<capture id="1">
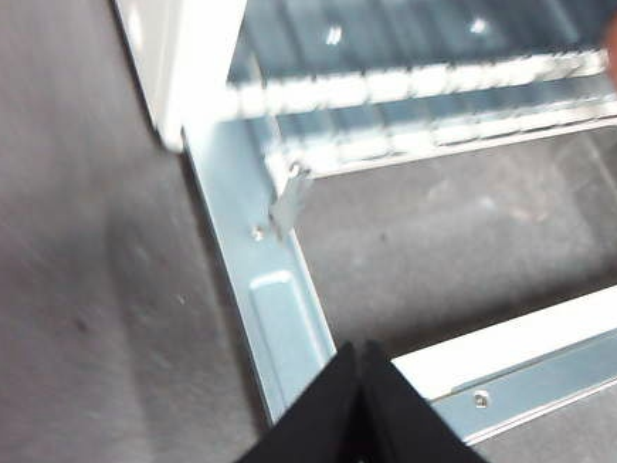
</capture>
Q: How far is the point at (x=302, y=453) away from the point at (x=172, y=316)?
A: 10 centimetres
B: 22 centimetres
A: B
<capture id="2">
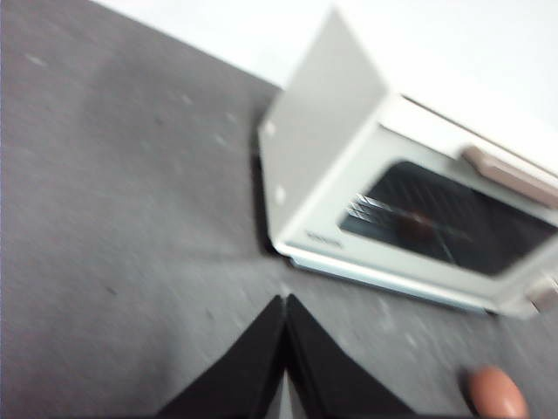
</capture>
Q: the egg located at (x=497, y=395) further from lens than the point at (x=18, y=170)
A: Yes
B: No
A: A
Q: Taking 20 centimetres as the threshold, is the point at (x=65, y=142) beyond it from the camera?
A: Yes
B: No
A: A
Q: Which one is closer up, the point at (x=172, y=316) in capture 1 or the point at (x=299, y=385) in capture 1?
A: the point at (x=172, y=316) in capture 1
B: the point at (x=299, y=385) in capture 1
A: B
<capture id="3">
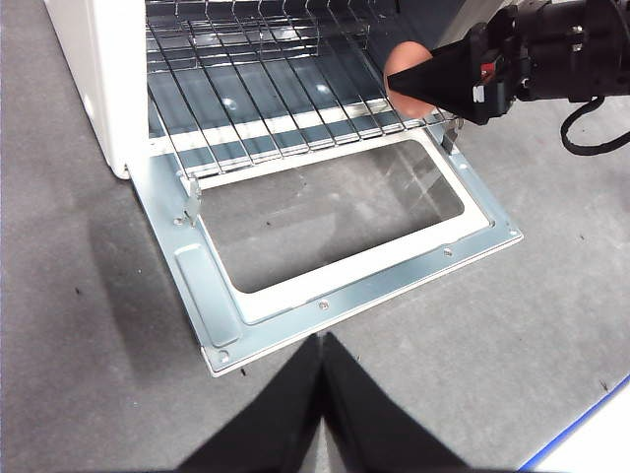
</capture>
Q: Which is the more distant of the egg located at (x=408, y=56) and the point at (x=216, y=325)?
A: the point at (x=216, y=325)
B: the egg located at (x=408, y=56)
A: B
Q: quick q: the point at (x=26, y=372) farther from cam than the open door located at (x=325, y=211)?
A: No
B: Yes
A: A
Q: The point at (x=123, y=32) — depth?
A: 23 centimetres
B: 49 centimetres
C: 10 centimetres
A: A
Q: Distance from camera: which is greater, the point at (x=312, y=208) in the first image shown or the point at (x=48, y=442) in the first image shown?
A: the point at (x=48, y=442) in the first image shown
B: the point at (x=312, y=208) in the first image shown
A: B
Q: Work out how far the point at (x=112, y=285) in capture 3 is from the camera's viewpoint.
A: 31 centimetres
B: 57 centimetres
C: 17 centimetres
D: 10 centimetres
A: A
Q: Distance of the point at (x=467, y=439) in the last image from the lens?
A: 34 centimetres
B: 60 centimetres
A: A
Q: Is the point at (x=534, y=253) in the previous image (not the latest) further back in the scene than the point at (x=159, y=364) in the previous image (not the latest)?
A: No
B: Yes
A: B
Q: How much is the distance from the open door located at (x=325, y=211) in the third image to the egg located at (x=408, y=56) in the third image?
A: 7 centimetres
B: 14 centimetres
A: B
